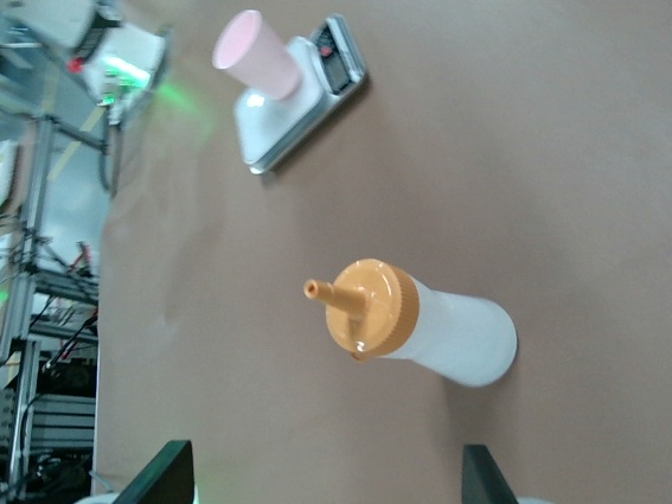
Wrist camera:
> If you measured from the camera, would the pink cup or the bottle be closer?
The bottle
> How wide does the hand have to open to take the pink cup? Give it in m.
Roughly 0.067 meters
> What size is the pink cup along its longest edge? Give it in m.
Roughly 0.105 meters
